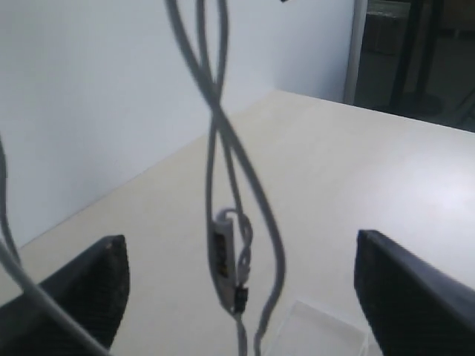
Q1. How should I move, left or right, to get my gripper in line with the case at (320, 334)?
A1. To grasp the case at (320, 334), the jaws have to slide right.

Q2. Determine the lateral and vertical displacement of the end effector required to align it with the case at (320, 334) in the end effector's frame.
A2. The alignment correction needed for the case at (320, 334) in the end effector's frame is 3.8 inches to the right and 10.7 inches down.

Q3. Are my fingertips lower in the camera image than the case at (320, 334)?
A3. No.

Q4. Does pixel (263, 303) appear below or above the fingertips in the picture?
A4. Pixel (263, 303) appears below the fingertips in the picture.

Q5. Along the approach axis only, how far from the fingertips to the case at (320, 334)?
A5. The gripper's remaining advance to be level with the case at (320, 334) is 9.3 inches.

